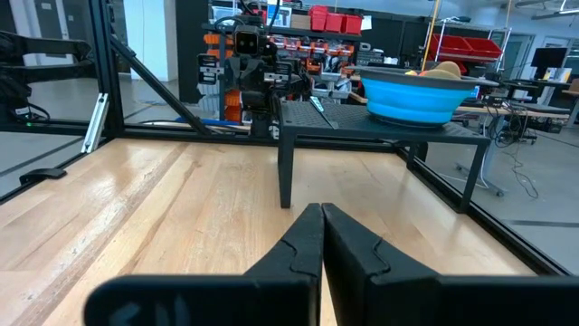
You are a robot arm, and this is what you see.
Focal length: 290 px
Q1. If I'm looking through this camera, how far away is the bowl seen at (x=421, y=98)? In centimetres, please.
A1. 44.2 centimetres

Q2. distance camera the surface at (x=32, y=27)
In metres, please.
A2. 3.863 metres

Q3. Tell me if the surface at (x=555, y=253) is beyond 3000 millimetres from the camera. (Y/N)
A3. N

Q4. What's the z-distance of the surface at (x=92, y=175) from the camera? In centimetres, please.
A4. 52.4 centimetres

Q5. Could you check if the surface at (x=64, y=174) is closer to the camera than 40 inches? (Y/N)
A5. Y

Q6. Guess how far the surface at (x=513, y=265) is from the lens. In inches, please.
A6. 14.9 inches

